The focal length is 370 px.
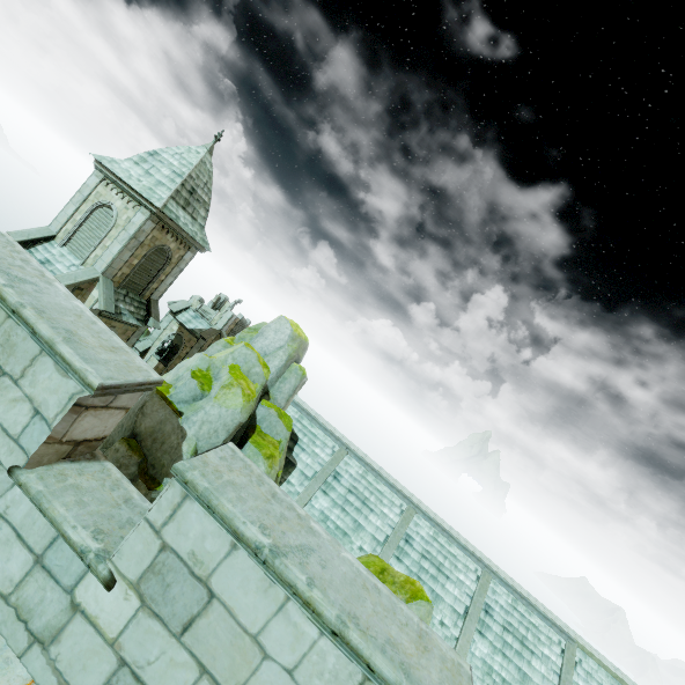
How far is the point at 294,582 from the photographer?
2.19 metres

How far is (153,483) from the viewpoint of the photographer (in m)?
12.2

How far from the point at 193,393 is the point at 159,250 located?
13240 millimetres

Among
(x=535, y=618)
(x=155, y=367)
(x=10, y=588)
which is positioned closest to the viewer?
(x=10, y=588)

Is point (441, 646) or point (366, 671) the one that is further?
point (441, 646)

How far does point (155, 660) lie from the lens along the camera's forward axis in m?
2.23

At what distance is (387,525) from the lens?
2373 centimetres

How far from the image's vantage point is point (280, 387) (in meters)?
17.7

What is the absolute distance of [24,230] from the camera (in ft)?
66.8

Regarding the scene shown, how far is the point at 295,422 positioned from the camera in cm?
2649

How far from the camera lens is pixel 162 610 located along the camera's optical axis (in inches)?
89.6

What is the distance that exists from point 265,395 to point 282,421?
203 cm

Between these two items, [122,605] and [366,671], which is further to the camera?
[122,605]

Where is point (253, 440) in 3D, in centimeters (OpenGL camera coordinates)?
(-352, -389, -1442)

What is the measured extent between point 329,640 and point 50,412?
8.00 ft

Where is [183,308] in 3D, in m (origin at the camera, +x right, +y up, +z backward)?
(-15.07, 3.13, -34.70)

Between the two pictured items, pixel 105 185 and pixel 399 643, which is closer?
pixel 399 643

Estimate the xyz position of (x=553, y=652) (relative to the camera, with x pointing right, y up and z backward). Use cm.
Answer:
(1259, -1856, -2190)

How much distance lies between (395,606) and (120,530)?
207cm

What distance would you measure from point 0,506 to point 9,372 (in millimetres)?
963

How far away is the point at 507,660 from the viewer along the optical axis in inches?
823

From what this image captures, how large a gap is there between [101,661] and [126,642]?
0.70 ft

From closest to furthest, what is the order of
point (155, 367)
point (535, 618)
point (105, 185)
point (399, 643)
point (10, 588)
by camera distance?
point (399, 643) → point (10, 588) → point (105, 185) → point (535, 618) → point (155, 367)
